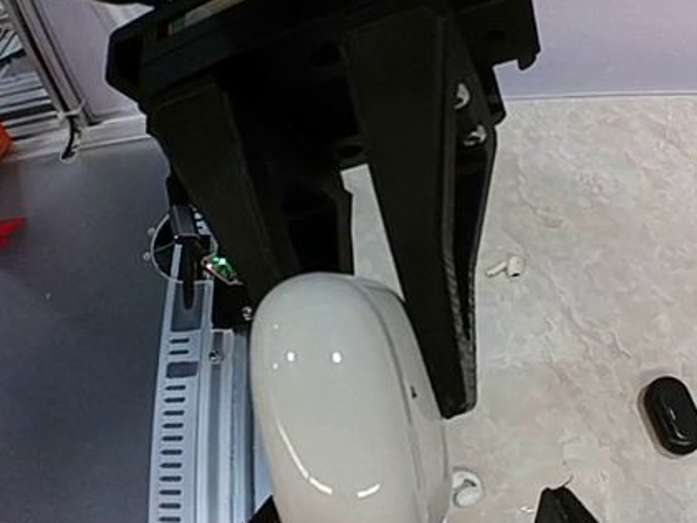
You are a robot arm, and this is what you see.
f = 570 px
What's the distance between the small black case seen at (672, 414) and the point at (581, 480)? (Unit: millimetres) 87 millimetres
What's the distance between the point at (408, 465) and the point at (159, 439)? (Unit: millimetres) 404 millimetres
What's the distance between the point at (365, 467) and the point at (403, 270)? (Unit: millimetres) 38 millimetres
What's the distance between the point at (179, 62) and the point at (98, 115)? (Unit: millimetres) 625 millimetres
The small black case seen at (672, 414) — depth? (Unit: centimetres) 37.2 centimetres
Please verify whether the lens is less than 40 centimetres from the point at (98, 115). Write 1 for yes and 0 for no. 0
